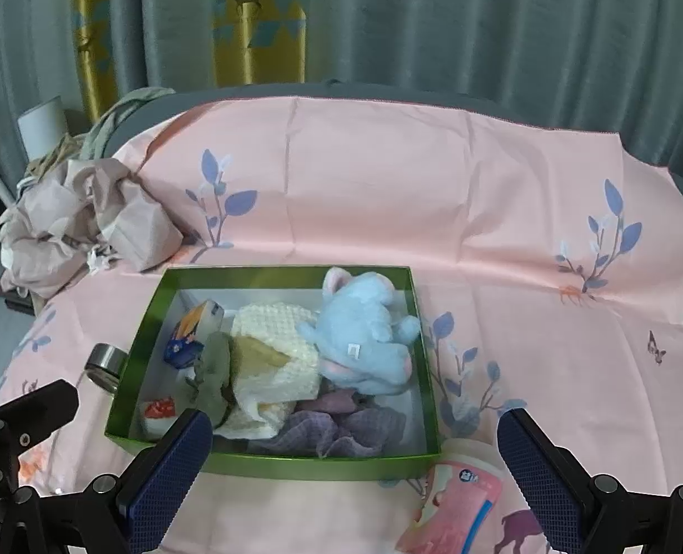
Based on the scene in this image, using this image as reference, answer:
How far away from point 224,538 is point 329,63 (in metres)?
0.928

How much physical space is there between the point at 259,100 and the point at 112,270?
1.103 feet

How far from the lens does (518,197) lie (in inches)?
16.77

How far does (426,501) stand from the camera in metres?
0.210

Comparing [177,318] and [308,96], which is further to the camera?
[308,96]

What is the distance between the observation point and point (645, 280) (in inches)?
15.84

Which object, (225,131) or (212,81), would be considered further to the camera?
(212,81)

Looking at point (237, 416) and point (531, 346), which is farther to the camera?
point (531, 346)

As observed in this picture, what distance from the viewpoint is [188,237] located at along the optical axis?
52.7 centimetres

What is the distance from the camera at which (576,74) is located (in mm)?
619

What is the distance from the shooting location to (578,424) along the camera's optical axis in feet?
0.920

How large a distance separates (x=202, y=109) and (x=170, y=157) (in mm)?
88

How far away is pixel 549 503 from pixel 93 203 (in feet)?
1.883

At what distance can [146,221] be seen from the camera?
1.384ft

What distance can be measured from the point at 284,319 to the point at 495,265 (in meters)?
0.335

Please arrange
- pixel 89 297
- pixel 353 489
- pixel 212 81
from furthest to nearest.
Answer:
pixel 212 81, pixel 89 297, pixel 353 489

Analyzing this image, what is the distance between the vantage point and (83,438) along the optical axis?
261 mm

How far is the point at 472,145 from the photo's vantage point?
1.383 feet

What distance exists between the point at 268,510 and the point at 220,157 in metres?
0.444

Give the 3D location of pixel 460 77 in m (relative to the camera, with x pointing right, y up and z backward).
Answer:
(0.281, 0.497, -0.703)

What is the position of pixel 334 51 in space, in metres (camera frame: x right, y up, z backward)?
(-0.022, 0.563, -0.722)

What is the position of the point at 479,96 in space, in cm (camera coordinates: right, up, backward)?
(34.0, 46.8, -73.8)

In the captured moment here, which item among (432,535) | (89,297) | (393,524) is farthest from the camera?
(89,297)
